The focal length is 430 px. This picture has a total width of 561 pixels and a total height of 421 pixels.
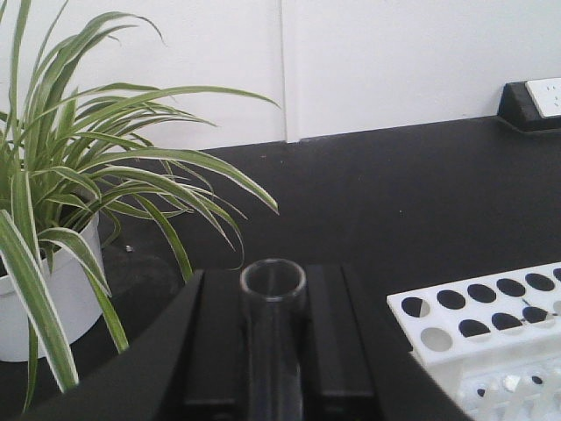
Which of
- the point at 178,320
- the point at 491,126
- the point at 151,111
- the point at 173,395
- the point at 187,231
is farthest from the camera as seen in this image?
the point at 491,126

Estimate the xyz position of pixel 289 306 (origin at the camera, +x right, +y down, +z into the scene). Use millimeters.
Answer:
(4, 25, 97)

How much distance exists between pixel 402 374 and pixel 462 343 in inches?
11.93

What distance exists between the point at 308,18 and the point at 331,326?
73.8 cm

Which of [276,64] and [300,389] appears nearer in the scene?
[300,389]

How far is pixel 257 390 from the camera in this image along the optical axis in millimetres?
95

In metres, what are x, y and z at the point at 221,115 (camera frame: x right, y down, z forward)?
(-0.096, -0.147, 0.818)

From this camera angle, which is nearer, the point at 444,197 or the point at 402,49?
the point at 444,197

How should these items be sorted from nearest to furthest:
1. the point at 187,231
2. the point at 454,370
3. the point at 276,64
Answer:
the point at 454,370, the point at 187,231, the point at 276,64

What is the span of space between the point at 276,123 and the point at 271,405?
76.9 centimetres

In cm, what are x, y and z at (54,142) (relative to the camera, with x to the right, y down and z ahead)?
(-20.1, -4.7, 40.1)

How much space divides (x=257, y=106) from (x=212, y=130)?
0.097 metres

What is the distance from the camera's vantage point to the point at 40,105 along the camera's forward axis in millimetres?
445

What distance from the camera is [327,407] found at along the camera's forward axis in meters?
0.071

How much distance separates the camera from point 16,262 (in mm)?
308

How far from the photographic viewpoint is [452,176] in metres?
0.717

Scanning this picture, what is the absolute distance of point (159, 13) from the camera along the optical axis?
0.707 metres

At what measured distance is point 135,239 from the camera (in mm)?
620

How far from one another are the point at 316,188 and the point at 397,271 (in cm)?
21.8

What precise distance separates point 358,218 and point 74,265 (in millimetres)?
381

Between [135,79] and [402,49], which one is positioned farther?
[402,49]

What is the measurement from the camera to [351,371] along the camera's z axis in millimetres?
76

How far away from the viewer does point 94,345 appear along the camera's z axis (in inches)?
18.44
